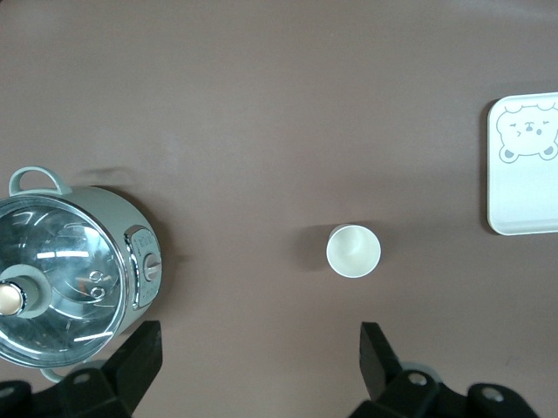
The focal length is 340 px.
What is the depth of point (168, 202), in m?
0.57
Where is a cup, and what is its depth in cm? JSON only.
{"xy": [353, 250], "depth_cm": 54.8}
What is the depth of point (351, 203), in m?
0.56
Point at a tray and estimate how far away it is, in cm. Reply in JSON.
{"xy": [521, 121], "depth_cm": 53.1}
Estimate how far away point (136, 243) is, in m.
0.48
